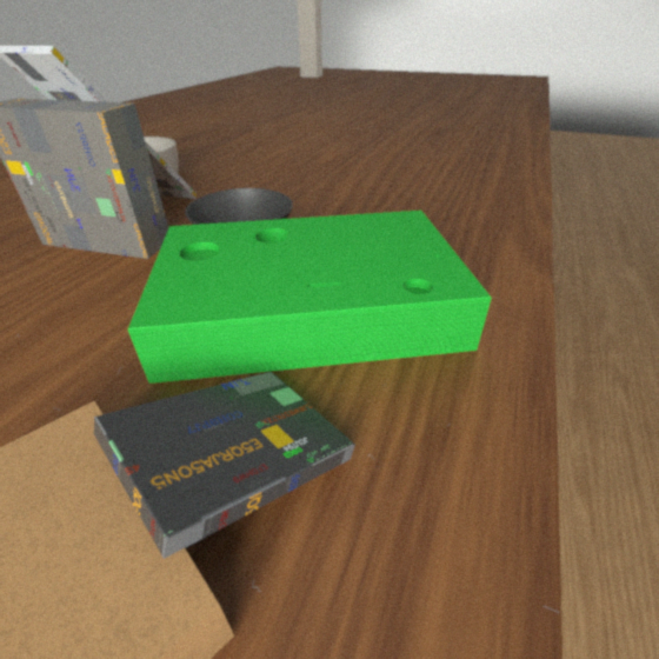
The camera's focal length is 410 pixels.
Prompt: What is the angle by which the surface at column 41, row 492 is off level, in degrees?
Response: 0°

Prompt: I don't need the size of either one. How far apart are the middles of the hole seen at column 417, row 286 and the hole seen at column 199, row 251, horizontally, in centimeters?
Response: 16.0 cm

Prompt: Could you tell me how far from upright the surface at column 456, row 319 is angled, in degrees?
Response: 0°

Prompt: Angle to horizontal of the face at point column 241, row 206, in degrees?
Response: 54°

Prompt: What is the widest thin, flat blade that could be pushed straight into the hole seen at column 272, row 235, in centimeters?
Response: 2.7 cm

